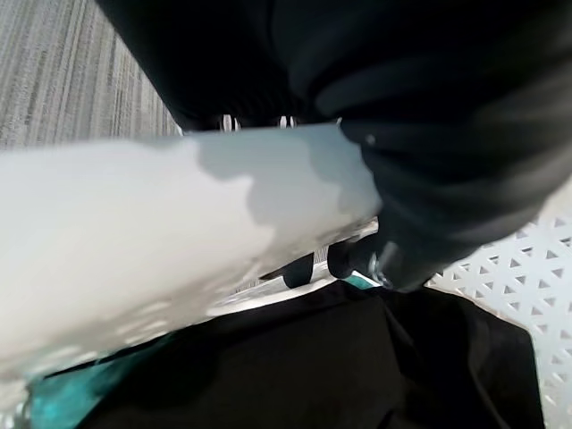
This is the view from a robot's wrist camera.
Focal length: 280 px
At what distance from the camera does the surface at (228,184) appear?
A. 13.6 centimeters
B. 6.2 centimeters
B
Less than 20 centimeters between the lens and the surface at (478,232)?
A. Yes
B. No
A
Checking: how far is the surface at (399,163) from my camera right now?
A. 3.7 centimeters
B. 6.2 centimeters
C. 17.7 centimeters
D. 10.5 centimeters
B
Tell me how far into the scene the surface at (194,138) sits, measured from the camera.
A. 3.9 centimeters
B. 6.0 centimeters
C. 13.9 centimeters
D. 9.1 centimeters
B
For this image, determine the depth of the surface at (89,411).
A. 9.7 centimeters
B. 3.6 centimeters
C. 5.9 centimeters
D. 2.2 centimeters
A
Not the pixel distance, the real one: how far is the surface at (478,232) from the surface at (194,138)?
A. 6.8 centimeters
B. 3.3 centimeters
A
